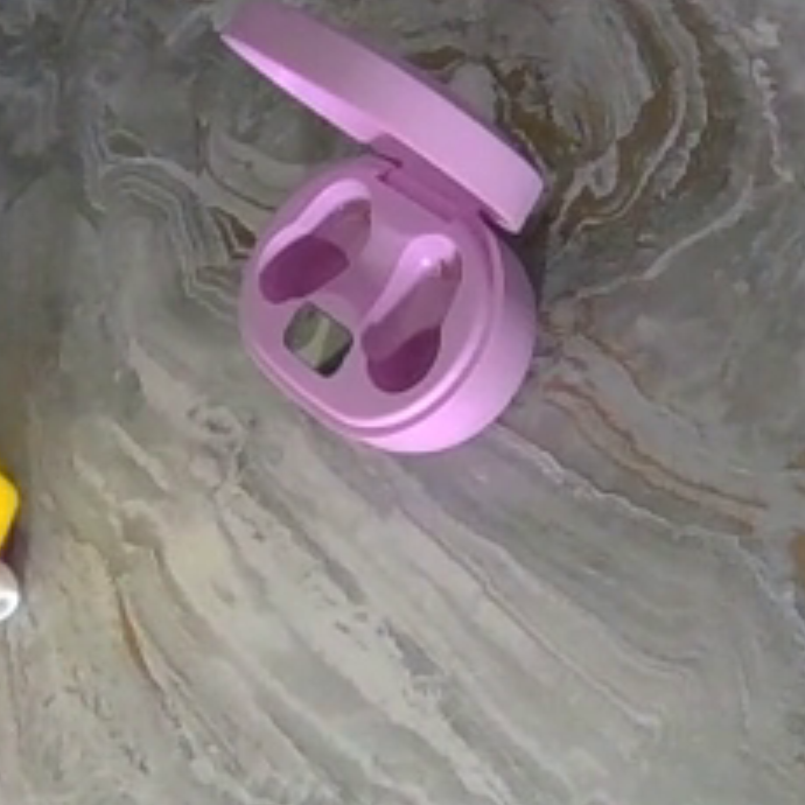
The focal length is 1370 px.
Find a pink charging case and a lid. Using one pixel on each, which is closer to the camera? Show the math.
Pink charging case: at (386, 309), depth: about 21.8 cm
Lid: at (341, 78), depth: about 18.2 cm
Compare the depths: 18.2 < 21.8
Closer: lid
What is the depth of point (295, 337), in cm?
22.6
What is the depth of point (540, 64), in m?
0.23
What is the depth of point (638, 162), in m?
0.21
